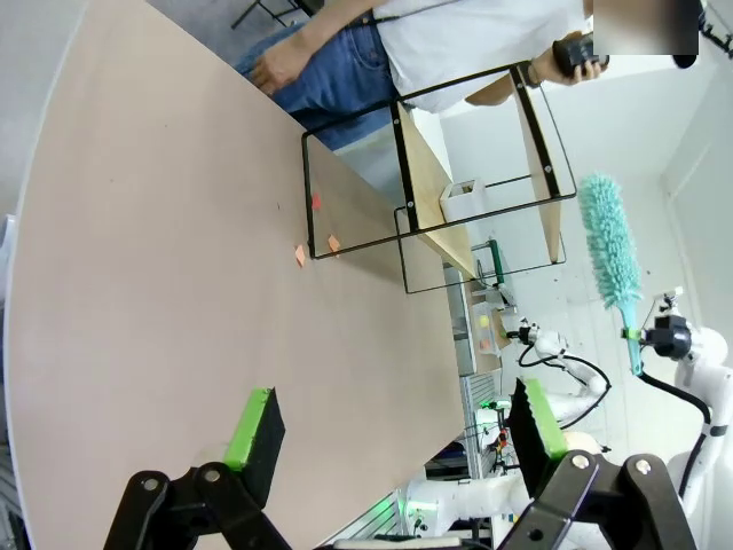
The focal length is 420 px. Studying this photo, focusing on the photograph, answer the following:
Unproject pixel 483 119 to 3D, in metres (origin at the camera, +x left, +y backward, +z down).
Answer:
(-0.631, -2.066, -0.871)

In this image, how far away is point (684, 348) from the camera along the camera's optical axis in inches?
26.84

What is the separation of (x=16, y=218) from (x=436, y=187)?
0.582 meters

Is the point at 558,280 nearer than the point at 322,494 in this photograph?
No

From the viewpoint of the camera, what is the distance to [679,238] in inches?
102.65

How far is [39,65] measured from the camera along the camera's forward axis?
0.223 metres

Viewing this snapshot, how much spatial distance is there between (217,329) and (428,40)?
2.220ft

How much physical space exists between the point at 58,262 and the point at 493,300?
8.910ft

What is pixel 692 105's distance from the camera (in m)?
1.760

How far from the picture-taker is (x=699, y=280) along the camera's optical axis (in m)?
2.426

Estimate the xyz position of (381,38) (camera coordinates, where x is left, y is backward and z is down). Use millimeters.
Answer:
(-30, -739, -490)

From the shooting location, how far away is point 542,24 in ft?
2.204

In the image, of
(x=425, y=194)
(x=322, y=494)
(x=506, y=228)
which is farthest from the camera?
(x=506, y=228)

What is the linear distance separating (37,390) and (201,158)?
28.5 centimetres

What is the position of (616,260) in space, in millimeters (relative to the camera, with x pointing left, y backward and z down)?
(-474, -690, -39)

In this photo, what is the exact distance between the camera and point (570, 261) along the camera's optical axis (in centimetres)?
306.2

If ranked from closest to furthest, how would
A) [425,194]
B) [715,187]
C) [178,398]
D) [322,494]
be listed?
[178,398]
[322,494]
[425,194]
[715,187]

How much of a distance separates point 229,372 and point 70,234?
0.659 feet

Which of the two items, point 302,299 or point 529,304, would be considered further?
point 529,304

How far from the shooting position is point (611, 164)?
98.79 inches

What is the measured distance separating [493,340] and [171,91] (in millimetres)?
2339

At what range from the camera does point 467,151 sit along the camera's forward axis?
2372 mm

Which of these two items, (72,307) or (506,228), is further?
(506,228)
